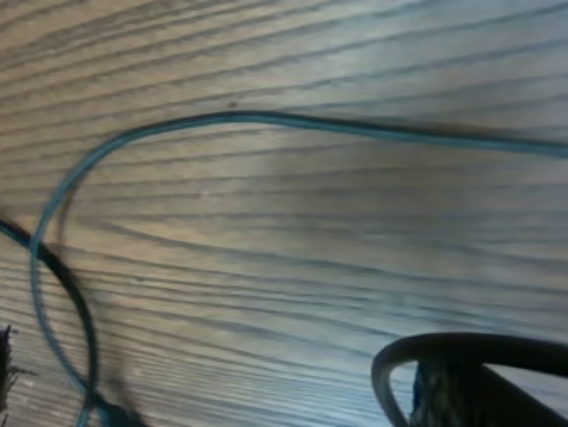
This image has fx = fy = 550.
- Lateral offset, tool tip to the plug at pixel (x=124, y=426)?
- 4.1 centimeters left
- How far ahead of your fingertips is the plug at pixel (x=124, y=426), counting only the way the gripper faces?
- 10.0 centimeters
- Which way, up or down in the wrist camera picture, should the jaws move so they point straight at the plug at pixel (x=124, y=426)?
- Down
